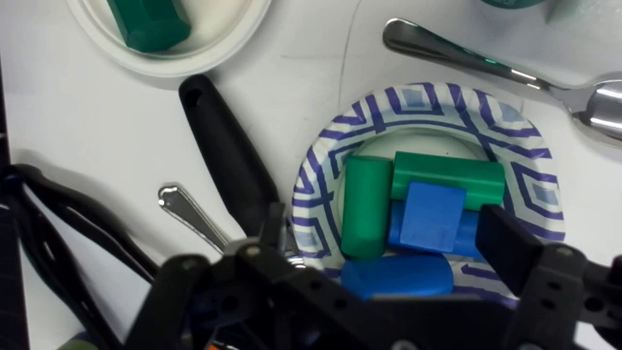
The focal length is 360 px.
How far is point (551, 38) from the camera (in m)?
0.21
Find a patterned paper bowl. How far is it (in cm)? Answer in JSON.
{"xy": [537, 195], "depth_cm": 18.2}
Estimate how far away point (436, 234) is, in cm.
18.5
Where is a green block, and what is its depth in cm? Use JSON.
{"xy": [153, 25], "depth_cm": 20.6}
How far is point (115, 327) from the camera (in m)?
0.29
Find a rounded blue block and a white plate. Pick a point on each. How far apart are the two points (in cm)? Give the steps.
Rounded blue block: at (395, 275), depth: about 18.8 cm
White plate: at (215, 56), depth: about 22.5 cm
Difference across the image: about 16.6 cm
Depth difference = 22.5 - 18.8 = 3.7 cm
Straight-line distance = sqrt(difference across the image^2 + depth difference^2) = sqrt(16.6^2 + 3.7^2) = 17.0 cm
